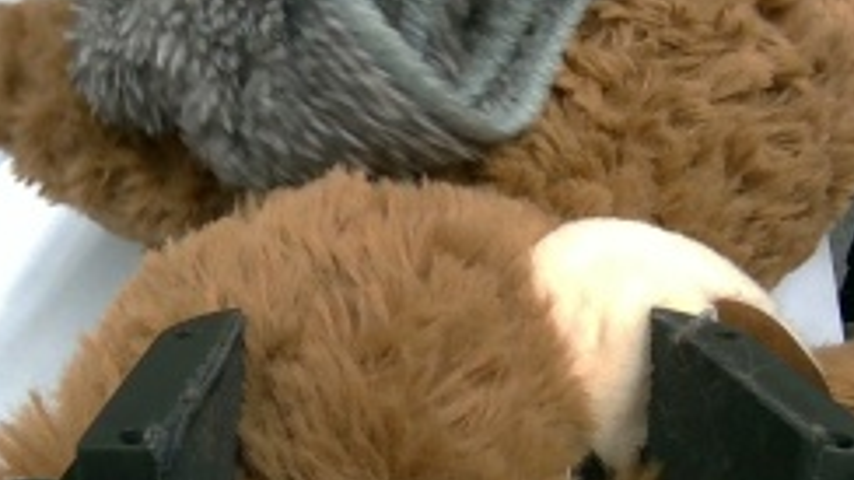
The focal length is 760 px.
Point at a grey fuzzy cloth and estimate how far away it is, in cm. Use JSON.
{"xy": [379, 82], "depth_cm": 14.2}
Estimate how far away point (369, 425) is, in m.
0.092
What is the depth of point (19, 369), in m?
0.225
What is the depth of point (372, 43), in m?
0.140
